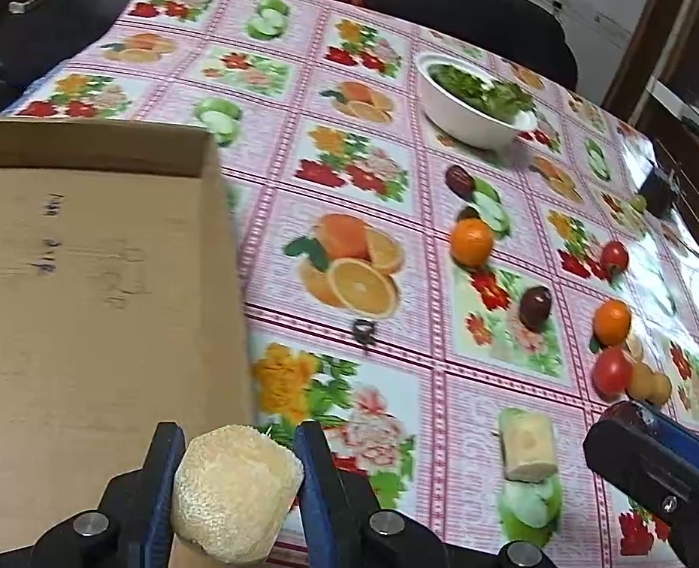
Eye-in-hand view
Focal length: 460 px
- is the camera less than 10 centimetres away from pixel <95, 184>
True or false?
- False.
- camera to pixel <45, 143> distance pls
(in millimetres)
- Roughly 250 millimetres.
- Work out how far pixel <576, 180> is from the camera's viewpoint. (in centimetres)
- 53.8 centimetres, roughly.
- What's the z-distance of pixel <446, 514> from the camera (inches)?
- Depth: 8.0 inches.
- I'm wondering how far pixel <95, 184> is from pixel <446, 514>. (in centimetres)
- Straight line: 28.4 centimetres.
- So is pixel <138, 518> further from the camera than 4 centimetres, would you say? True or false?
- True.
